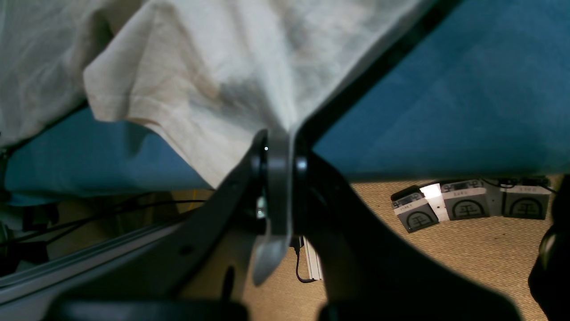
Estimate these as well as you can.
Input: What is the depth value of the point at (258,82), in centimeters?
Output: 11.0 cm
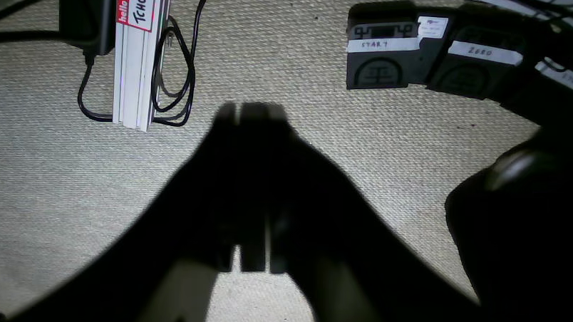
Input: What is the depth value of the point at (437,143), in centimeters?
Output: 70.3 cm
